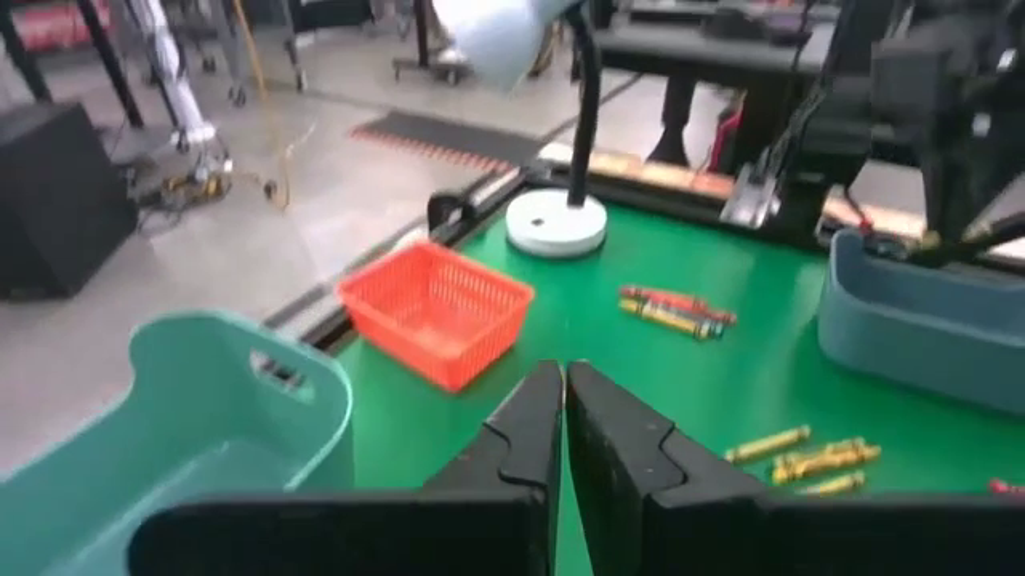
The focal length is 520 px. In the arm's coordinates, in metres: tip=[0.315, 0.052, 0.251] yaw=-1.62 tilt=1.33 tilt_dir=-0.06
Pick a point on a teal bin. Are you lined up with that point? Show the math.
Teal bin: at (215, 431)
Going straight down, the gripper lands: below the picture
Gap right in the picture ≈ -0.232 m
Gap up in the picture ≈ 0.184 m
Picture right, in the arm's axes = (cos(yaw), sin(yaw)) = (cos(-1.62), sin(-1.62)) = (-0.049, -0.999)
Picture up, in the arm's axes = (-sin(yaw), cos(yaw)) = (0.999, -0.049)
Move = gap right · picture right + gap up · picture up = -0.232 · (-0.049, -0.999) + 0.184 · (0.999, -0.049) = (0.195, 0.223) m
Goal = tip + move = (0.315, 0.052) + (0.195, 0.223) = (0.510, 0.275) m
Distance to move = √(0.195² + 0.223²) = 0.296 m
Lined up (within 0.02 m)? 0.296 ≥ 0.02, so no
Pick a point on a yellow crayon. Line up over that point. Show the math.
Yellow crayon: at (753, 450)
Going straight down, the gripper lands: below the picture
Gap right in the picture ≈ 0.173 m
Gap up in the picture ≈ 0.180 m
Picture right, in the arm's axes = (cos(yaw), sin(yaw)) = (cos(-1.62), sin(-1.62)) = (-0.049, -0.999)
Picture up, in the arm's axes = (-sin(yaw), cos(yaw)) = (0.999, -0.049)
Move = gap right · picture right + gap up · picture up = 0.173 · (-0.049, -0.999) + 0.180 · (0.999, -0.049) = (0.171, -0.182) m
Goal = tip + move = (0.315, 0.052) + (0.171, -0.182) = (0.486, -0.130) m
Distance to move = √(0.171² + (-0.182)²) = 0.250 m
Lined up to begin with (within 0.02 m)? 0.250 ≥ 0.02, so no
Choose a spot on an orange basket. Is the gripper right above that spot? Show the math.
Orange basket: at (436, 309)
Going straight down, the gripper lands: below the picture
Gap right in the picture ≈ -0.090 m
Gap up in the picture ≈ 0.356 m
Picture right, in the arm's axes = (cos(yaw), sin(yaw)) = (cos(-1.62), sin(-1.62)) = (-0.049, -0.999)
Picture up, in the arm's axes = (-sin(yaw), cos(yaw)) = (0.999, -0.049)
Move = gap right · picture right + gap up · picture up = -0.090 · (-0.049, -0.999) + 0.356 · (0.999, -0.049) = (0.360, 0.072) m
Goal = tip + move = (0.315, 0.052) + (0.360, 0.072) = (0.675, 0.124) m
Distance to move = √(0.360² + 0.072²) = 0.367 m
Lined up (within 0.02 m)? 0.367 ≥ 0.02, so no
